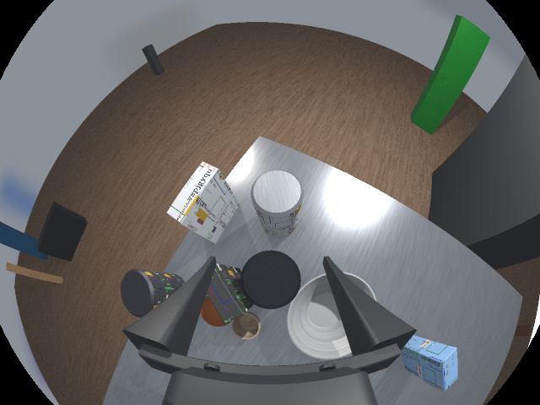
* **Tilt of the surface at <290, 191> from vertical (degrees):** 90
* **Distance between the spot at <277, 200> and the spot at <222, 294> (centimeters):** 12.2
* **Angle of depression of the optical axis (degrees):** 67
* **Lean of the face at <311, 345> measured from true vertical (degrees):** 29
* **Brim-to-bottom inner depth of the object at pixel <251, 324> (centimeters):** 2.9
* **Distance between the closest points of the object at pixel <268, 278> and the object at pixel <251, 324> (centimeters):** 3.4
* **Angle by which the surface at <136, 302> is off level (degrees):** 0
